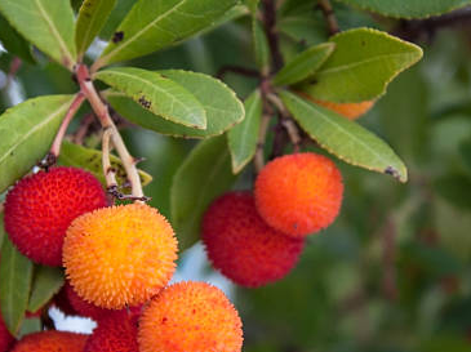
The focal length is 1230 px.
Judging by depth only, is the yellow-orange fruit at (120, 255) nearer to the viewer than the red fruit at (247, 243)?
Yes
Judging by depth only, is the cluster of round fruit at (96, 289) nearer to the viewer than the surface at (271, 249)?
Yes
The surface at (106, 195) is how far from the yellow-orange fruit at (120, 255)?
About 2.1 cm
